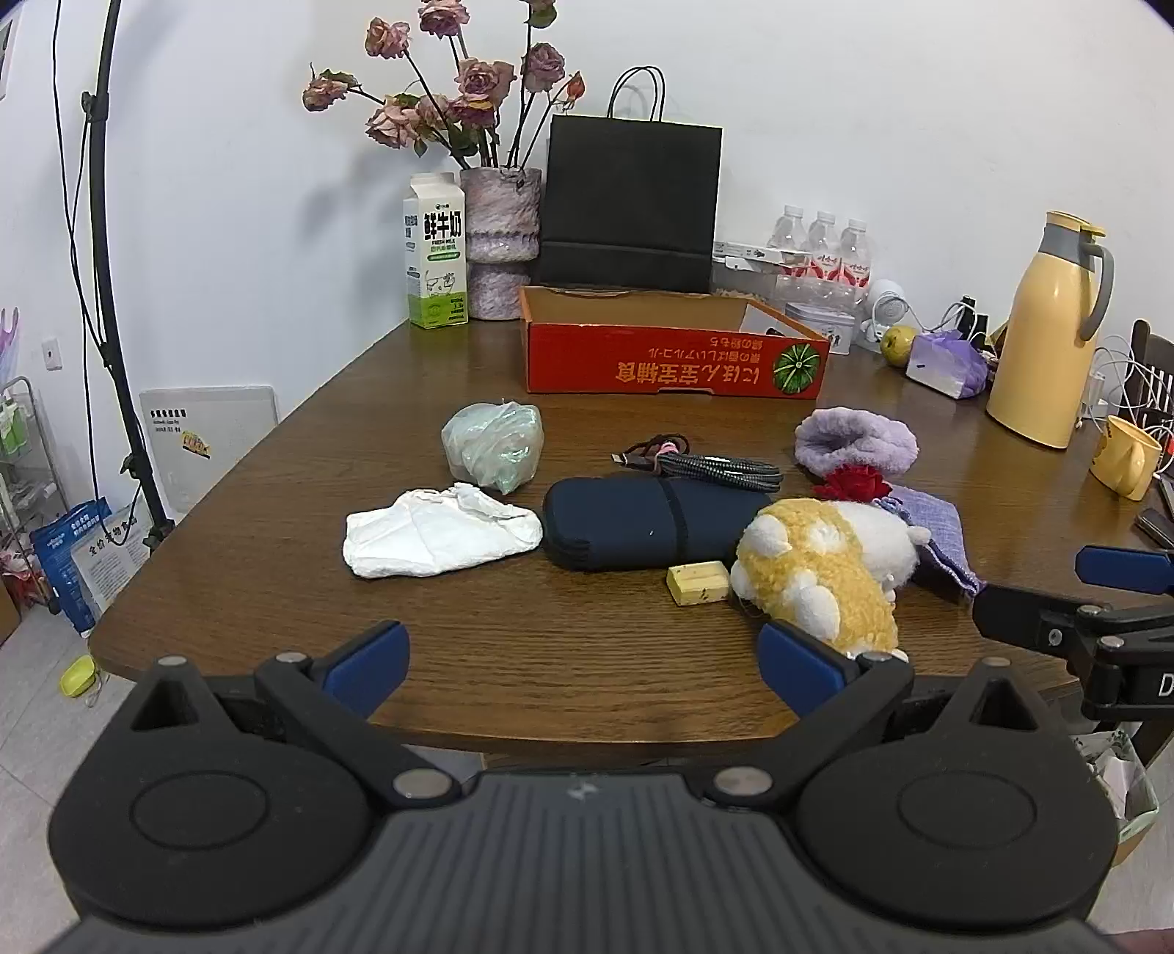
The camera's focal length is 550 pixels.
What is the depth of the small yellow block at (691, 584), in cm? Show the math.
Physical size ≈ 3.3 cm
Edges: (668, 587), (729, 580)
Size in the image = √((729 - 668)² + (587 - 580)²) = 61 px
Distance = focal length × physical size / size in the image = 550 × 3.3 / 61 = 29.8 cm
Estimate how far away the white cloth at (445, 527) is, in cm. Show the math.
Physical size ≈ 11.4 cm
Edges: (342, 548), (530, 511)
Size in the image = √((530 - 342)² + (548 - 511)²) = 192 px
Distance = focal length × physical size / size in the image = 550 × 11.4 / 192 = 32.7 cm
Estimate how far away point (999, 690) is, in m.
0.071
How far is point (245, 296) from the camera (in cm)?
89.0
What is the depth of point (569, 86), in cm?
55.3
